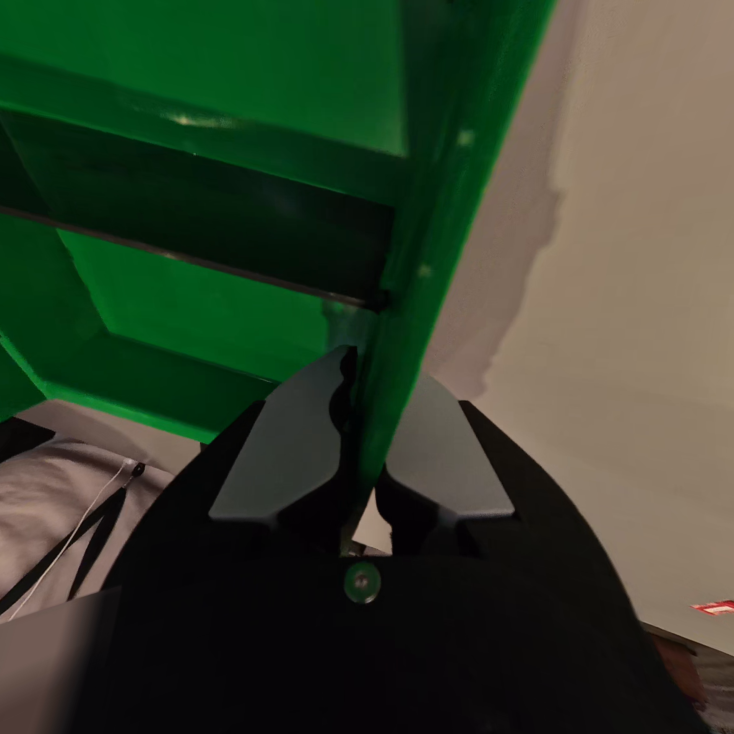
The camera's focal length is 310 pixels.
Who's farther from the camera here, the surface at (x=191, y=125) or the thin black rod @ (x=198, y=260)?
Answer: surface at (x=191, y=125)
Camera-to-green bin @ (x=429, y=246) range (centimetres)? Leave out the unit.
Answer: 6
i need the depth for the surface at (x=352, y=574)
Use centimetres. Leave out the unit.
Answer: 5
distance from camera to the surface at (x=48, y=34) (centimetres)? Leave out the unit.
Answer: 11
